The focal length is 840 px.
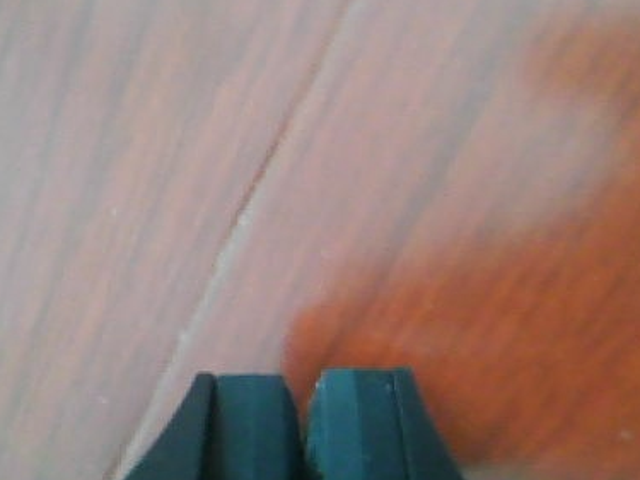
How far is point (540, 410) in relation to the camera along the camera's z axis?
113mm

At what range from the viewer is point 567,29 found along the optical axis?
0.340 feet

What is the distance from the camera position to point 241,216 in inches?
4.92

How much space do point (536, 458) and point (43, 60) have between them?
0.10 metres

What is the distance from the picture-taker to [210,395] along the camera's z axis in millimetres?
104

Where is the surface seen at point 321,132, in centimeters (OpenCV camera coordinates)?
(0.0, -1.5, 11.8)

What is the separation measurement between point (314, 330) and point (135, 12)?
56 mm

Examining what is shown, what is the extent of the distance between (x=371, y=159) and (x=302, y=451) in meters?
0.04

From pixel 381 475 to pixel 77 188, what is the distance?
0.243ft

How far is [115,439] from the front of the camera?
0.471ft

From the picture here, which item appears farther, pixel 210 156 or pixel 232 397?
pixel 210 156

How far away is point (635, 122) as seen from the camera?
0.10 m

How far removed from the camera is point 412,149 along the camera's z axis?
11.3 centimetres

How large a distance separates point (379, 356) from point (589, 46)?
0.05 m

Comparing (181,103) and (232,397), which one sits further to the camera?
(181,103)

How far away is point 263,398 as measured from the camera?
0.341 feet

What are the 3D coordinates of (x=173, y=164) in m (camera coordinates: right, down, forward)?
(-0.023, -0.012, 0.129)

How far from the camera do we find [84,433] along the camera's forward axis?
14.6cm

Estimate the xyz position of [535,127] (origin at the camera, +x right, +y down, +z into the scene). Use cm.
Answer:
(2.7, -1.4, 10.6)

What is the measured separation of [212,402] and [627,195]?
56 millimetres

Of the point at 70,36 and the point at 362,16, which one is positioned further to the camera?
the point at 70,36
